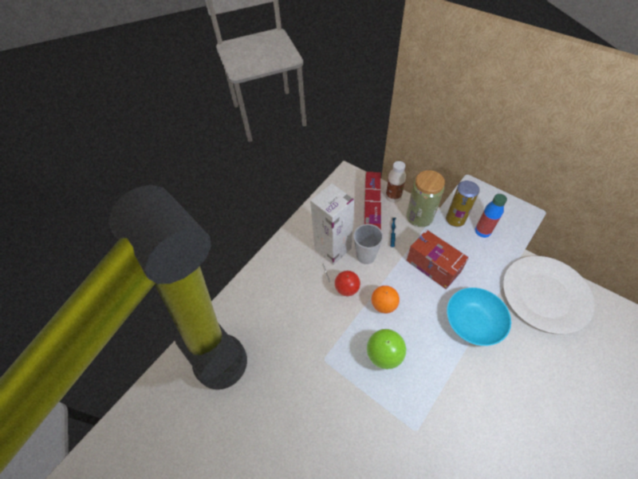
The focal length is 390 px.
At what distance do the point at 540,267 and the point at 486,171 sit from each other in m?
0.437

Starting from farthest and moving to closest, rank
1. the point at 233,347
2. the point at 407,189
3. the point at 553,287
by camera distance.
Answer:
the point at 407,189 > the point at 553,287 > the point at 233,347

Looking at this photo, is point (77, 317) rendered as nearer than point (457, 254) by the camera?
Yes

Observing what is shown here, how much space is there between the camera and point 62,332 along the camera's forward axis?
0.444 meters

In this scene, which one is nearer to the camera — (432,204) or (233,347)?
(233,347)

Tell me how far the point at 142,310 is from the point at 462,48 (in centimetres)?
176.7

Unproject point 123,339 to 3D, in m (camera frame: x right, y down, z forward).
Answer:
(-0.929, 0.475, 1.866)

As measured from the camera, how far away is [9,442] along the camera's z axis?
43.1 centimetres

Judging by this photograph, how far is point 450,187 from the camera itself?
1.445m

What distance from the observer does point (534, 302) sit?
0.926 metres

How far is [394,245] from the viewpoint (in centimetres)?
102.2

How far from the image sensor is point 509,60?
1.008m

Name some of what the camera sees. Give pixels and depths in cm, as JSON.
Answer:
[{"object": "box", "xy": [372, 199], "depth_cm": 107.2}, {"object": "bottle", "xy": [490, 215], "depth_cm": 96.4}]

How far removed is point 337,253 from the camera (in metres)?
0.982

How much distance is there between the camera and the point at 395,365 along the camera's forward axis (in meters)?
0.815

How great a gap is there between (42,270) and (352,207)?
6.506 ft

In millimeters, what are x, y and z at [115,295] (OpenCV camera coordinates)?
(-238, 66, 460)

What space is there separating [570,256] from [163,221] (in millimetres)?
1356
